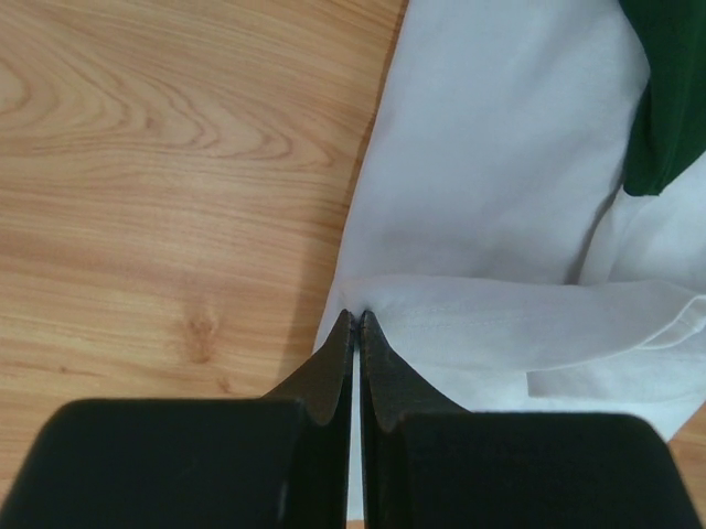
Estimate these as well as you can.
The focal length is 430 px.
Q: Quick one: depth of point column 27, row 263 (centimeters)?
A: Somewhere near 18.6cm.
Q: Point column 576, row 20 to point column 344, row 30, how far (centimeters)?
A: They're about 8.8cm apart.
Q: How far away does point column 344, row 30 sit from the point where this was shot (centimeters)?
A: Maybe 16.6cm.
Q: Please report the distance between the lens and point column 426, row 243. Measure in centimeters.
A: About 19.0cm from the camera.
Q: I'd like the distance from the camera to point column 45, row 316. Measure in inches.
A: 7.7in, roughly.
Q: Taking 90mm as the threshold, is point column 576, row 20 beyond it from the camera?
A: Yes.
